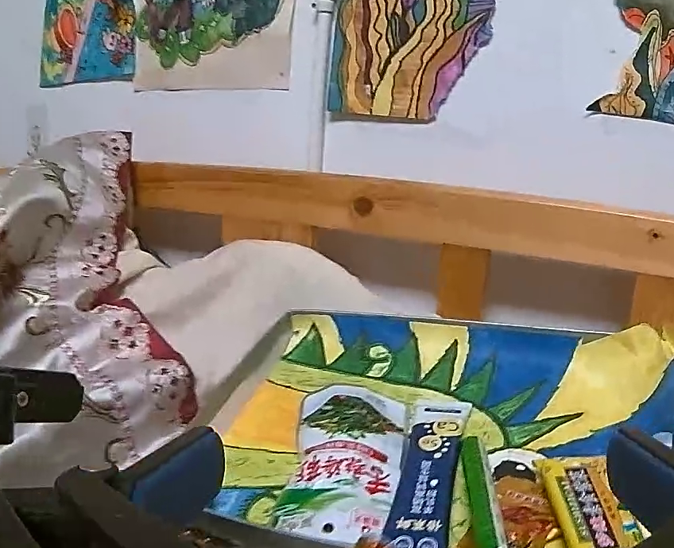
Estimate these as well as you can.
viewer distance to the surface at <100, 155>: 66.5 cm
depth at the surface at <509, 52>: 56.4 cm
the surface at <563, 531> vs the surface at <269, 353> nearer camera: The surface at <563, 531>
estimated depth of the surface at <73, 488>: 8.1 cm
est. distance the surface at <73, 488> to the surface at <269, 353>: 47.0 cm
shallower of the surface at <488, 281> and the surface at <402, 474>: The surface at <402, 474>
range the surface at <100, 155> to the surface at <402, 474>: 51.0 cm
